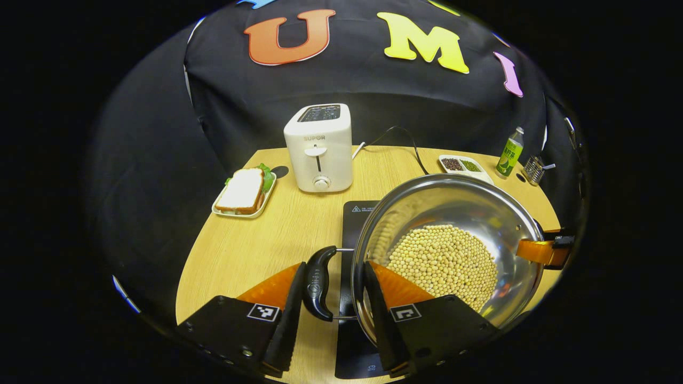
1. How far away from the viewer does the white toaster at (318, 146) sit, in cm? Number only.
26.6
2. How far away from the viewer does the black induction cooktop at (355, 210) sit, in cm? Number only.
25.4
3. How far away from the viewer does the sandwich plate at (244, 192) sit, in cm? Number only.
30.4
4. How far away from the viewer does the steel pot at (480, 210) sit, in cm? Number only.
19.3
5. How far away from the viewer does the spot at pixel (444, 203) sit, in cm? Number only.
20.5
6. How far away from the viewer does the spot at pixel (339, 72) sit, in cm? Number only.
38.6
